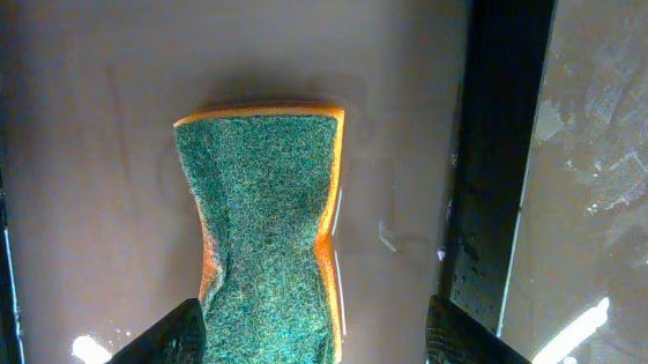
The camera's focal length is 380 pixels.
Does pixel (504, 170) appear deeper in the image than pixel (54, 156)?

no

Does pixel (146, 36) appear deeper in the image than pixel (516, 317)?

no

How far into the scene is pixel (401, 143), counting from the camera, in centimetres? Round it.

14cm

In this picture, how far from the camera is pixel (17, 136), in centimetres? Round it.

14cm

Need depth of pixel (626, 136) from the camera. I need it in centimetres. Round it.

14cm

